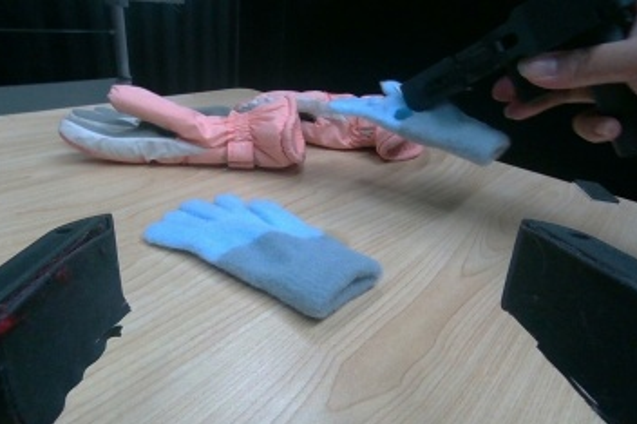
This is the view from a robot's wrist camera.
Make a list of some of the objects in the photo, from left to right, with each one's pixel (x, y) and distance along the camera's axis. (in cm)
- pink winter glove: [145, 125], 33.5 cm
- pink winter glove: [323, 129], 40.0 cm

